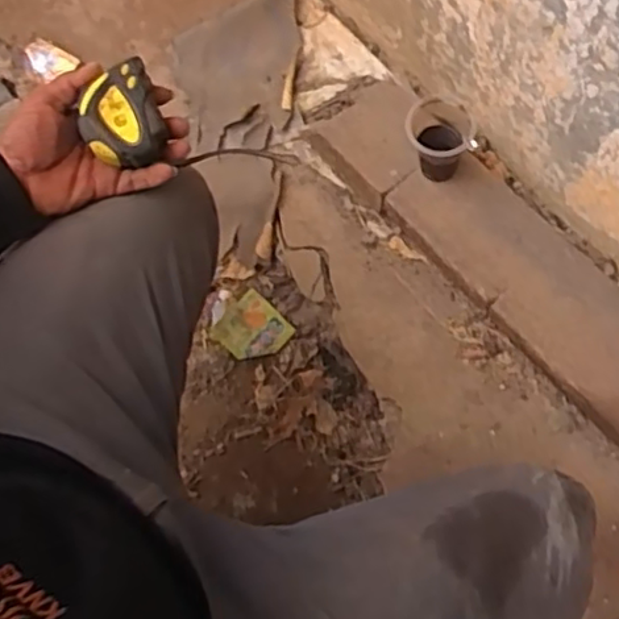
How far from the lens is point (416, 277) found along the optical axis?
2.852 feet

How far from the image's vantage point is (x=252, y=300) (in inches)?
36.56

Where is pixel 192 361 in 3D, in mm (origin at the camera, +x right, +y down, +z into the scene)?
(-142, 62, 929)

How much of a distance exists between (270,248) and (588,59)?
0.451 metres

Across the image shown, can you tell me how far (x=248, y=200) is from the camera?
3.056ft

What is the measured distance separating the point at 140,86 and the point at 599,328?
51.8cm

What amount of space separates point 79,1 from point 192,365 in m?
0.569

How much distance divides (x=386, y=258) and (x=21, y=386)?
459mm

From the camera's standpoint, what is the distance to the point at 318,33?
3.172ft

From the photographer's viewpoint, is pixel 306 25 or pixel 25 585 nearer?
pixel 25 585

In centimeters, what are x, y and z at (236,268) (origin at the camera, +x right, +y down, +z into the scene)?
(-9.0, -5.4, 93.6)

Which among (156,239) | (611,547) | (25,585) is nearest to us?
(25,585)

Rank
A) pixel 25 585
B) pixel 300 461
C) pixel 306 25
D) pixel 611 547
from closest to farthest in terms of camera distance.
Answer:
pixel 25 585
pixel 611 547
pixel 300 461
pixel 306 25

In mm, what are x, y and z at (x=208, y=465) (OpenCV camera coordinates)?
(-116, 182, 890)

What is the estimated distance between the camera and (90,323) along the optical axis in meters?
0.587

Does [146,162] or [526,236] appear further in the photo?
[526,236]

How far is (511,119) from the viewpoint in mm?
781

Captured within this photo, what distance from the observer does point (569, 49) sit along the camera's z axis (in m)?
0.618

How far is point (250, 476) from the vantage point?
88.3cm

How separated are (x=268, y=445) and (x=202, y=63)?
515 mm

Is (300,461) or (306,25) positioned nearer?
(300,461)

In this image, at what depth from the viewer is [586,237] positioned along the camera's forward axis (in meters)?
0.825

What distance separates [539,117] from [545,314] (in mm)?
209
